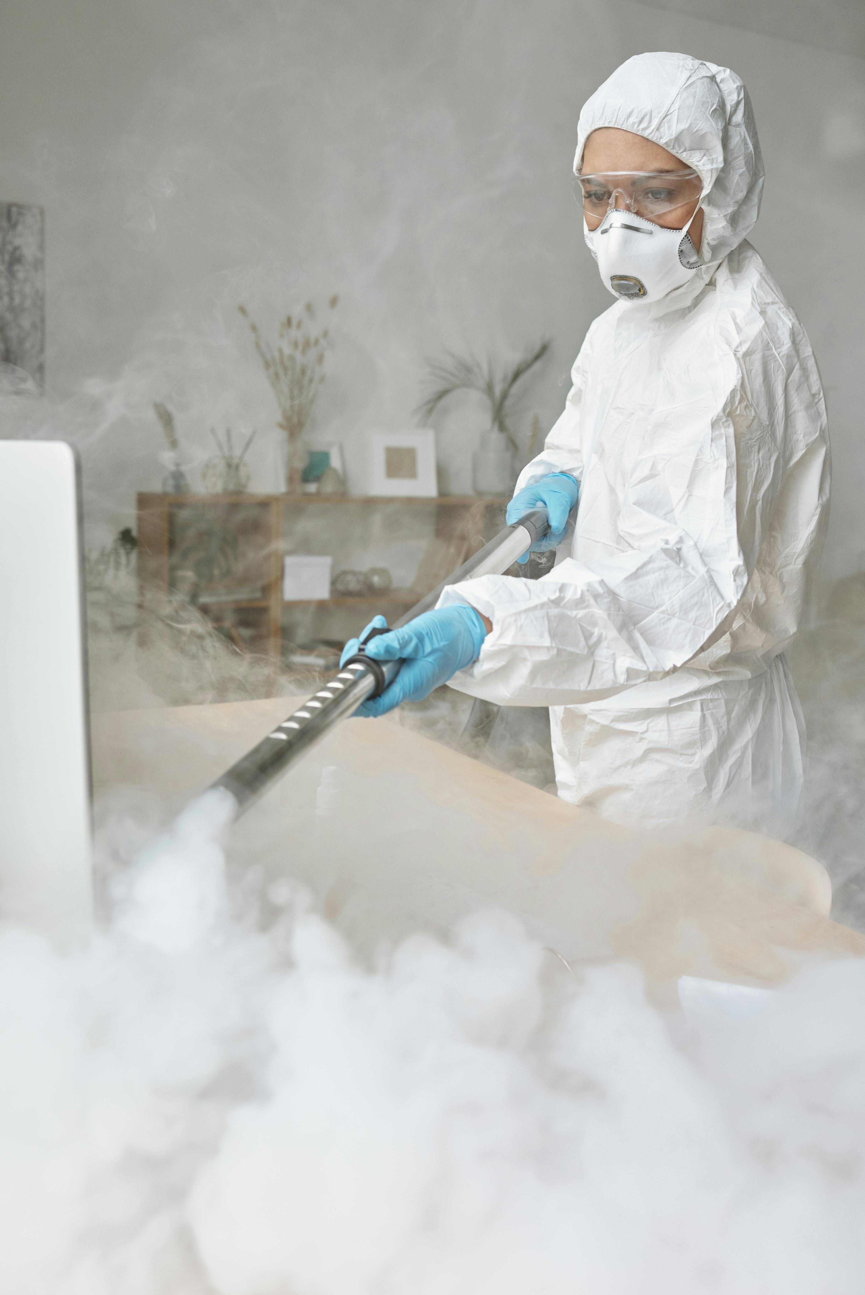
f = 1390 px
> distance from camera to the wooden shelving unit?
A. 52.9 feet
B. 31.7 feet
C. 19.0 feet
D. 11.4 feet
D.
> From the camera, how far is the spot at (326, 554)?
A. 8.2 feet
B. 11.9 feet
B.
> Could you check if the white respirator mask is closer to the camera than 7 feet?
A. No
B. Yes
B.
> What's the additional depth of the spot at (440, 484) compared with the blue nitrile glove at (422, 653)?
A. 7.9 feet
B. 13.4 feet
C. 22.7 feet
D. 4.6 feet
A.
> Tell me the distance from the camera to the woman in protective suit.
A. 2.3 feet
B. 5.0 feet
B.
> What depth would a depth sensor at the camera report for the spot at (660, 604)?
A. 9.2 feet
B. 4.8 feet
B.
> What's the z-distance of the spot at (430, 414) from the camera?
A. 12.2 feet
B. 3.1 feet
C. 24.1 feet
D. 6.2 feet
A.
